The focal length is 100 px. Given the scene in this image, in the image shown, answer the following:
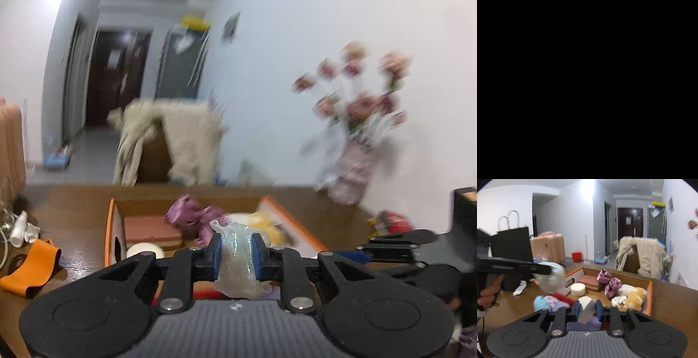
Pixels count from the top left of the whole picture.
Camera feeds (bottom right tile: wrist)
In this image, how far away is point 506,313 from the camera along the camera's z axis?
304 millimetres

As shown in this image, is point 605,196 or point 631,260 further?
point 605,196

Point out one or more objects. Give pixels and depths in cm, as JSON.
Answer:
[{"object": "black paper bag", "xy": [513, 243], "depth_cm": 42.4}, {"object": "blurred pouch", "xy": [551, 279], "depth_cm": 17.3}, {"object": "yellow-white plush", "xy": [634, 296], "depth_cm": 30.9}, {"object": "box", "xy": [649, 297], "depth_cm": 26.8}, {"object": "round white foam", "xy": [577, 289], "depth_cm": 40.1}, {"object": "white foam wedge", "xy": [587, 305], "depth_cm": 13.4}]

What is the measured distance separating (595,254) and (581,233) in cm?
76.1

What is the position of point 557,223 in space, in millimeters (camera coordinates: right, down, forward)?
(-1096, -1962, 3130)

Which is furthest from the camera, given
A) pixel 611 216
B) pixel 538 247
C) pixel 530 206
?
pixel 611 216

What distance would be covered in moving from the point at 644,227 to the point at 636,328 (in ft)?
15.707

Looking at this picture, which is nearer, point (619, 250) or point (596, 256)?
point (619, 250)

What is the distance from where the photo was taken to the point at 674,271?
1.199 meters

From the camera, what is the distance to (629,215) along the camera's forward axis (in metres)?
3.657

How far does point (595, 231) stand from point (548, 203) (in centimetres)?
232.8

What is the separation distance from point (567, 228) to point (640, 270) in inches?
111.87

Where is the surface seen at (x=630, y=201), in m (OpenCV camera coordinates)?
(1.863, -3.380, 3.264)

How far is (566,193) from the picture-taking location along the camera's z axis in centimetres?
245.7

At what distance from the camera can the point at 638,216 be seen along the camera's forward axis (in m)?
3.452

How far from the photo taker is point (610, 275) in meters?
0.408

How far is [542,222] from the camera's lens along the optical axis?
3.444m

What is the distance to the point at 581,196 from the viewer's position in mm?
2291
